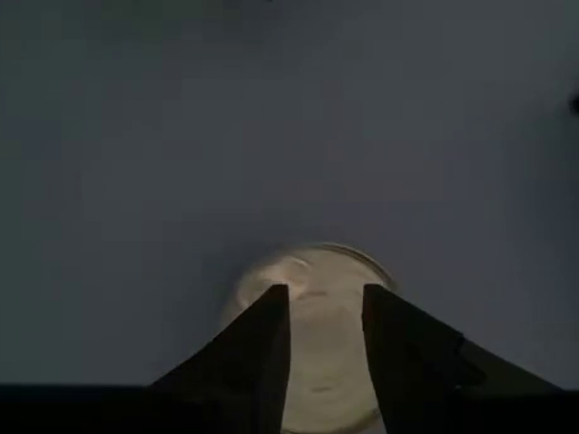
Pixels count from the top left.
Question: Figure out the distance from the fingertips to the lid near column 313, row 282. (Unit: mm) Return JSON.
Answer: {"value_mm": 66}

